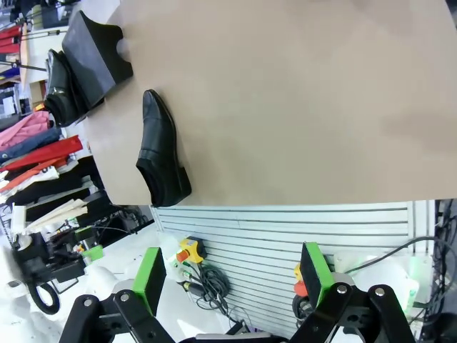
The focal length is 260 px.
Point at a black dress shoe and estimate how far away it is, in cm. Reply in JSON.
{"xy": [167, 180], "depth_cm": 57.0}
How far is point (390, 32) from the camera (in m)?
0.24
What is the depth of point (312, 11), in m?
0.30
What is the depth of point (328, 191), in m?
0.39
